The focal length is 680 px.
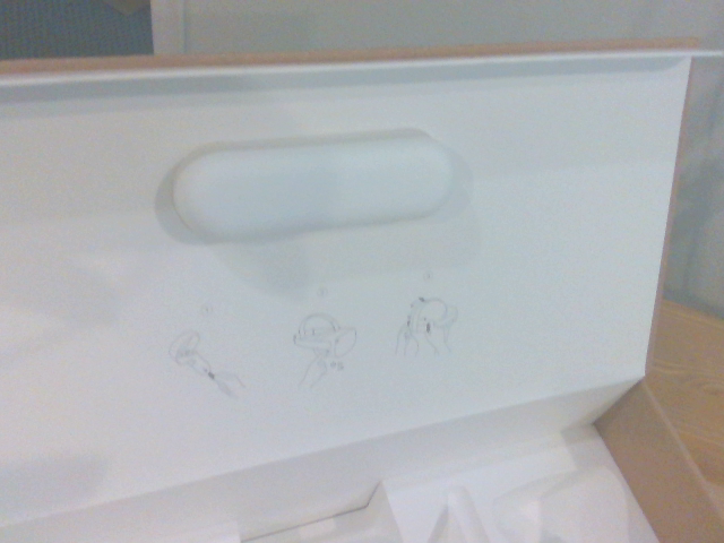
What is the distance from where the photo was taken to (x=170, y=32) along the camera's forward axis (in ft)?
2.98

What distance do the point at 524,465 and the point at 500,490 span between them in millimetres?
26

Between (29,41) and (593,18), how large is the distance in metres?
1.81

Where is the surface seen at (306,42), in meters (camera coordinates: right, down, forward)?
(-0.066, -0.298, 0.862)

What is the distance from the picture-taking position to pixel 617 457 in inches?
18.80

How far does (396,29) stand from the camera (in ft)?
2.66

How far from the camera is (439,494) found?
442 millimetres

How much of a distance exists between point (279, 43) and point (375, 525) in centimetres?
64.3

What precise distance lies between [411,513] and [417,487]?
0.059ft

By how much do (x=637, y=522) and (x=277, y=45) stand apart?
68.9 cm

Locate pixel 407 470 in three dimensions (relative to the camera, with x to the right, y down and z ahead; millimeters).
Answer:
(32, 123, 443)

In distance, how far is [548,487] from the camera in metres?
0.46

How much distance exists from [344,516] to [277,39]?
63.6cm

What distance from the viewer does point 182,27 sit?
35.47 inches

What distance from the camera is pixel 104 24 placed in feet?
6.98

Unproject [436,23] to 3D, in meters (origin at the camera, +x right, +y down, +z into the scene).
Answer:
(0.089, -0.294, 0.789)

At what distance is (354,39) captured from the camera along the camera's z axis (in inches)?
32.98

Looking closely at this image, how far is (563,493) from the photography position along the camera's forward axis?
1.496 ft
